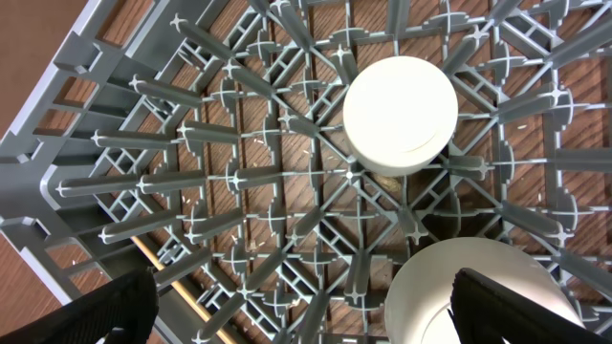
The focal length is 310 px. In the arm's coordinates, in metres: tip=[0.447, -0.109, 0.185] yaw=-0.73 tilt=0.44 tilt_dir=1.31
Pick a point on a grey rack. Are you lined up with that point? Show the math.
Grey rack: pixel (45, 209)
Spot straight below the gripper: (347, 202)
Offset right in the image ≈ -0.268 m
Offset up in the image ≈ -0.009 m
Image right, in the arm's axes = (cos(yaw), sin(yaw)) = (cos(-0.73), sin(-0.73)) = (0.745, -0.667)
Image up, in the arm's axes = (-sin(yaw), cos(yaw)) = (0.667, 0.745)
Move = offset right × image right + offset up × image up = -0.268 × (0.745, -0.667) + (-0.009) × (0.667, 0.745) = (-0.206, 0.172) m
Target = tip + move = (0.447, -0.109) + (-0.206, 0.172) = (0.241, 0.063) m
Distance to move = √((-0.206)² + 0.172²) = 0.268 m
Lined up (within 0.02 m)? 0.268 ≥ 0.02, so no
